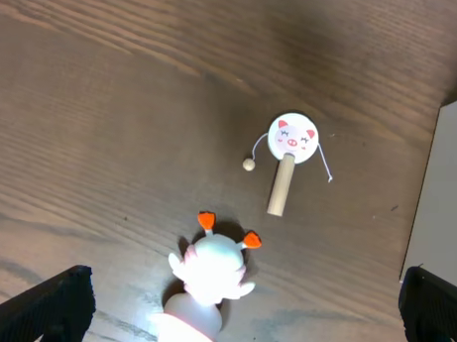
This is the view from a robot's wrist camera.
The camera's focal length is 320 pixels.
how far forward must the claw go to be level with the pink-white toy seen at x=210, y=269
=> 13 centimetres
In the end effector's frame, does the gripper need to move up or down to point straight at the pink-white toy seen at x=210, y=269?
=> Down
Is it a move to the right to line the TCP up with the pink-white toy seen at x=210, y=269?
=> Nope
